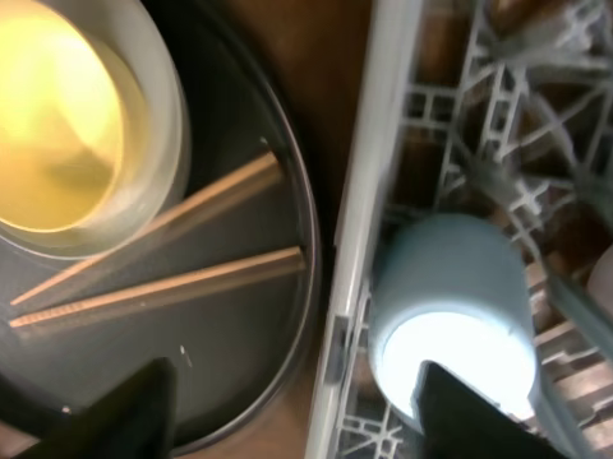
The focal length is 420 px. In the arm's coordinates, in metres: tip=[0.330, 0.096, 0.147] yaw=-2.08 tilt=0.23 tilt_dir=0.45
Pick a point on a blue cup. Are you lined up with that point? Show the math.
Blue cup: at (448, 318)
Spot straight below the gripper: (325, 275)
Gap right in the picture ≈ 0.043 m
Gap up in the picture ≈ -0.008 m
Picture right, in the arm's axes = (cos(yaw), sin(yaw)) = (cos(-2.08), sin(-2.08)) = (-0.487, -0.873)
Picture up, in the arm's axes = (-sin(yaw), cos(yaw)) = (0.873, -0.487)
Move = gap right · picture right + gap up · picture up = 0.043 · (-0.487, -0.873) + (-0.008) · (0.873, -0.487) = (-0.028, -0.034) m
Target = tip + move = (0.330, 0.096) + (-0.028, -0.034) = (0.302, 0.062) m
Length of the move = √((-0.028)² + (-0.034)²) = 0.044 m
Lined up (within 0.02 m)? 0.044 ≥ 0.02, so no
